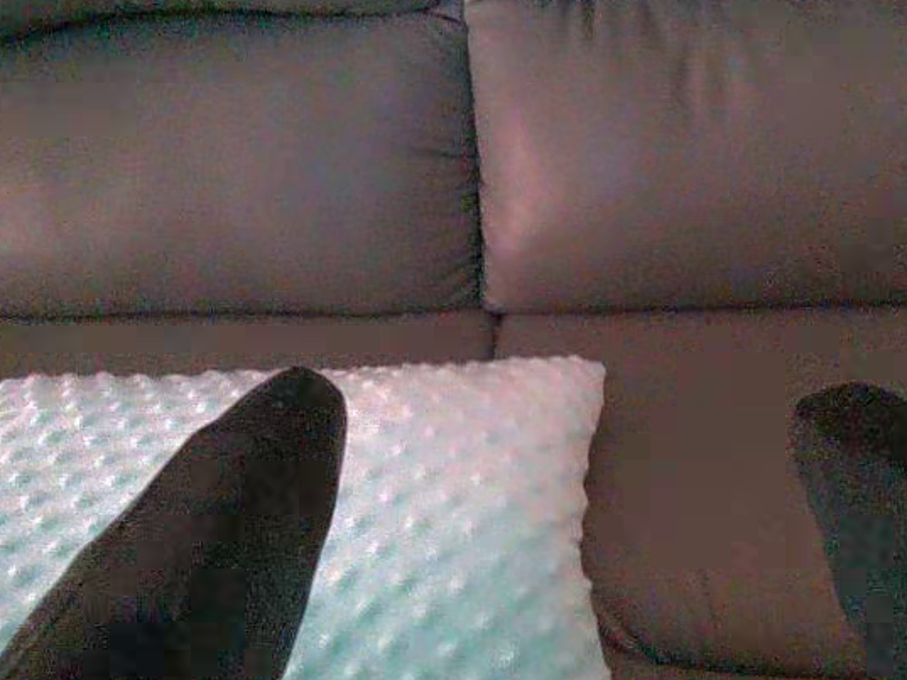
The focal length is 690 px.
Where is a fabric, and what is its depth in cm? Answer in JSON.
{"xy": [315, 186], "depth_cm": 59.2}
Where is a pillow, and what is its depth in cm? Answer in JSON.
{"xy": [450, 633], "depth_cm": 30.8}
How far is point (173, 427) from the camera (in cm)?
39.6
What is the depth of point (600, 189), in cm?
56.3
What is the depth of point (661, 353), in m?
0.560
